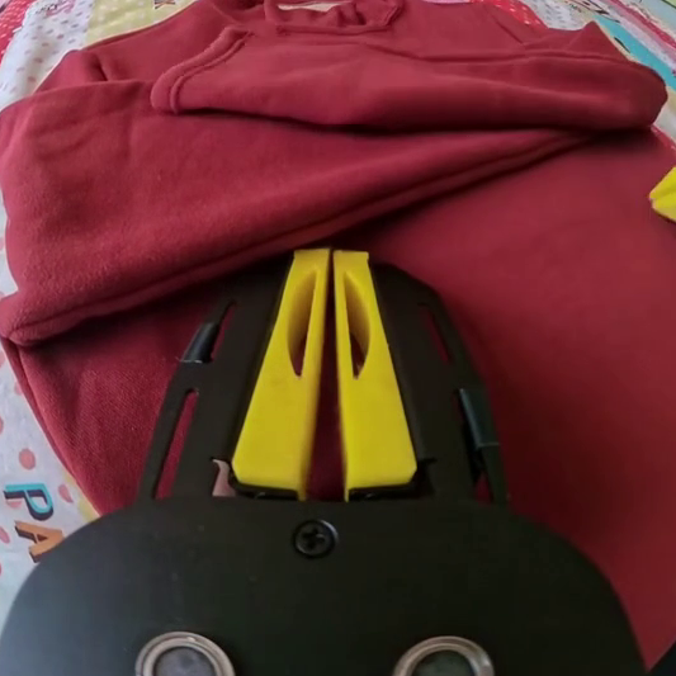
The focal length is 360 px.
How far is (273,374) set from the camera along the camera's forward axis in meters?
0.09

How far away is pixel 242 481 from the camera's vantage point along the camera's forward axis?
0.07m

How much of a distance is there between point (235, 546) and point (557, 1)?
0.83 meters

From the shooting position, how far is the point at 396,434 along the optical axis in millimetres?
76

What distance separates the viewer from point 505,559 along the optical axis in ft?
0.17

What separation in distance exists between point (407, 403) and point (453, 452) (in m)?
0.01

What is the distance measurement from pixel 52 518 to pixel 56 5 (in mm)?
576

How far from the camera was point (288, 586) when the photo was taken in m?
0.05

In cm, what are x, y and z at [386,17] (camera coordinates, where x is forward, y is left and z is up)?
(25.4, -5.0, 30.7)

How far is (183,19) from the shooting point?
217 millimetres

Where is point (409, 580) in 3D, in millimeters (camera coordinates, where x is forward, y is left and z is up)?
(49, -11, -38)

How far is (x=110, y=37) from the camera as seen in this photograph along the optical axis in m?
0.21

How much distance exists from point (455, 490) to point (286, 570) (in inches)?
1.38

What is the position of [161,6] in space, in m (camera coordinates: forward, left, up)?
(0.250, 0.198, 0.351)

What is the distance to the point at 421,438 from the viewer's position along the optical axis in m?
0.07

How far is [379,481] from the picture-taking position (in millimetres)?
69

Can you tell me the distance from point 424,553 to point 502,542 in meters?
0.01

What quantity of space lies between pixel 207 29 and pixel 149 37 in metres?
0.06
